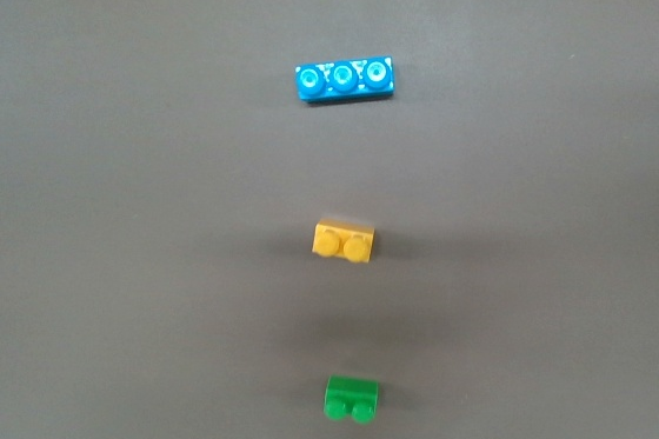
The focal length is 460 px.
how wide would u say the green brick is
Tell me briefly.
In reality, the green brick is 6.2 cm wide.
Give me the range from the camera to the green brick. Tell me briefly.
From the lens, the green brick is about 54.7 cm away.
